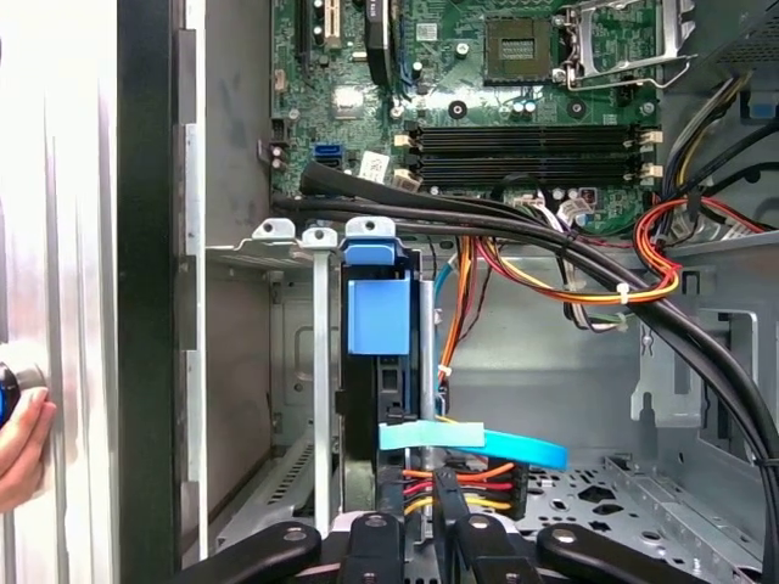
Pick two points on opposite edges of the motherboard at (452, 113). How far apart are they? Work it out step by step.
Physical size ≈ 24.5 cm
Edges: (273, 108), (657, 119)
Apparent size = √((657 − 273)² + (119 − 108)²) = 384 px
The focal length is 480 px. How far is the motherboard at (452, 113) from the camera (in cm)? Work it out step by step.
Depth = focal length × physical size ÷ apparent size = 480 × 24.5 ÷ 384 = 30.6 cm
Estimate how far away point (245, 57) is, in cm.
27.1
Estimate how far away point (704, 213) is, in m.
0.283
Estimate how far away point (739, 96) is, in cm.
30.5
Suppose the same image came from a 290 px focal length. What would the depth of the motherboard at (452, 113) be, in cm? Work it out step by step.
Depth = focal length × physical size ÷ apparent size = 290 × 24.5 ÷ 384 = 18.5 cm
